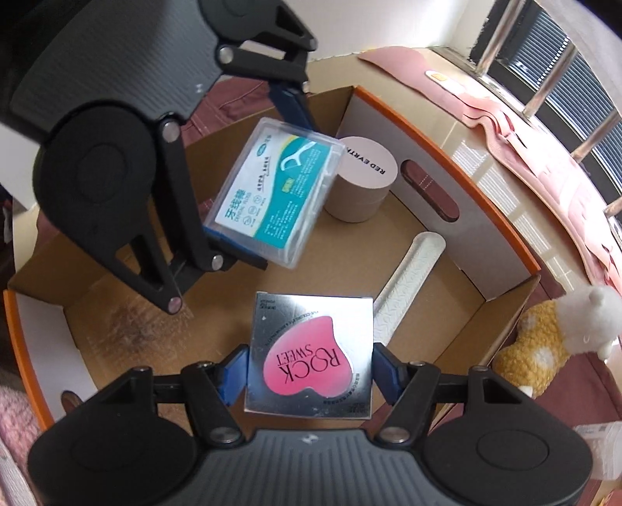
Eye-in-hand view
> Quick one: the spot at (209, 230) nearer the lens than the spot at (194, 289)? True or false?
true
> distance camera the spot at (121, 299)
approximately 193 millimeters
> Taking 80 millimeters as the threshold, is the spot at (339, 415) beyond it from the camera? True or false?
true
